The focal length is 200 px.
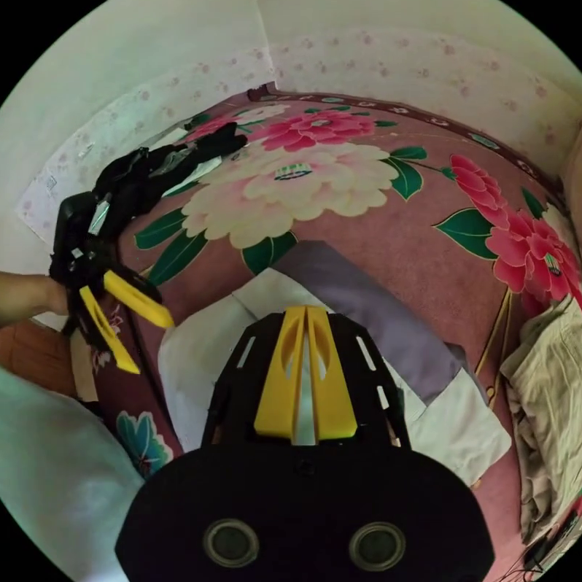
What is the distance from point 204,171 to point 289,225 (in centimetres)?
51.9

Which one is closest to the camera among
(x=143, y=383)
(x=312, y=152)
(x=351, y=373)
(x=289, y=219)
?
(x=351, y=373)

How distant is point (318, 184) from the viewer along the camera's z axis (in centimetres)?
49.4

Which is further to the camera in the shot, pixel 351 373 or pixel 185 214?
pixel 185 214

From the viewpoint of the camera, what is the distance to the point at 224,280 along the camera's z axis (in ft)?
1.219

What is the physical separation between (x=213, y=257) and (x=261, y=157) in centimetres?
47.3

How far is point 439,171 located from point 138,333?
90.5 cm

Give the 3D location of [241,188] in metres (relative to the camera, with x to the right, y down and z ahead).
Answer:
(-0.146, -0.298, 0.550)

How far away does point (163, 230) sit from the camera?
521 mm

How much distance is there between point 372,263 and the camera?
0.339 m

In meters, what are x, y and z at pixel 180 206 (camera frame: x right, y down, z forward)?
(-0.353, -0.276, 0.577)

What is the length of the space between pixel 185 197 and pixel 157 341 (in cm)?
49.9

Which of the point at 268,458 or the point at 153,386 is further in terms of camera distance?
the point at 153,386

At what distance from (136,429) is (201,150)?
0.876 meters

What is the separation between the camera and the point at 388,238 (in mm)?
363

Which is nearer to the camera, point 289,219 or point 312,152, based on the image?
point 289,219

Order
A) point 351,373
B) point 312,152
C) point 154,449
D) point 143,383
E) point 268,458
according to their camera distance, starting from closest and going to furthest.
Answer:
point 268,458, point 351,373, point 154,449, point 143,383, point 312,152

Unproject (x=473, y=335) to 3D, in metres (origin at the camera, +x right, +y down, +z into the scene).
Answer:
(0.291, 0.063, 0.239)

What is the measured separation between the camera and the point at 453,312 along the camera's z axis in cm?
26.6

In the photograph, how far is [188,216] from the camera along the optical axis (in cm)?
52.8

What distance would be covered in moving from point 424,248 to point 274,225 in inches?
12.15

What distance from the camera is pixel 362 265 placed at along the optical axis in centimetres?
34.0

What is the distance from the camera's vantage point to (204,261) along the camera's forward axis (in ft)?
1.351
